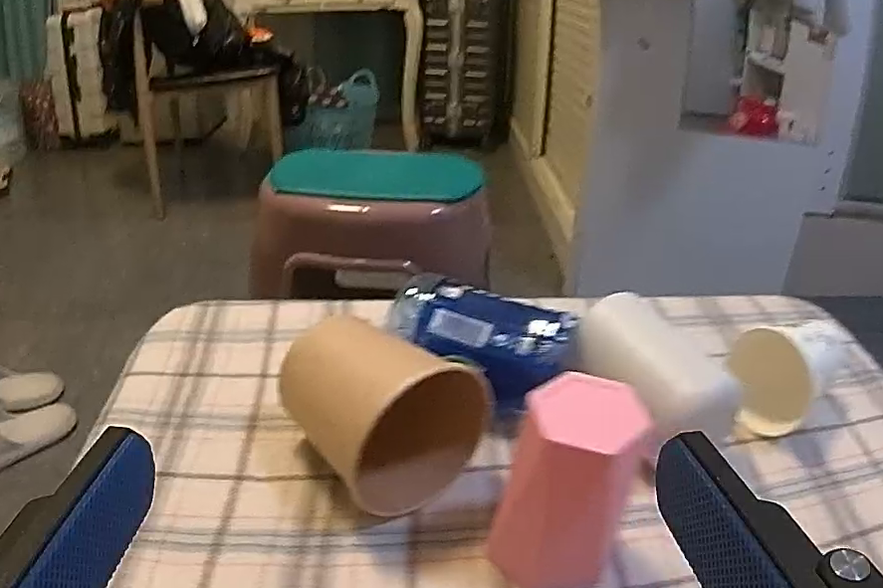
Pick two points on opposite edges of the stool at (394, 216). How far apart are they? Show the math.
Real span ~ 32.1 cm
Endpoints: (256, 224), (488, 211)
Apparent span = sqrt((488 - 256)**2 + (224 - 211)**2) = 232 px
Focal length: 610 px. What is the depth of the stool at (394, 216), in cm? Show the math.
Distance from the camera = focal length * real span / apparent span = 610 * 32.1 / 232 = 84.4 cm
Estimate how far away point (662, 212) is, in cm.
131.8
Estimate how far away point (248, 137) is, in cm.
255.8
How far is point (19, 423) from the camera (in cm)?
96.2
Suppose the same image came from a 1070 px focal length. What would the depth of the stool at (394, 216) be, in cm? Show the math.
Distance from the camera = focal length * real span / apparent span = 1070 * 32.1 / 232 = 148.0 cm
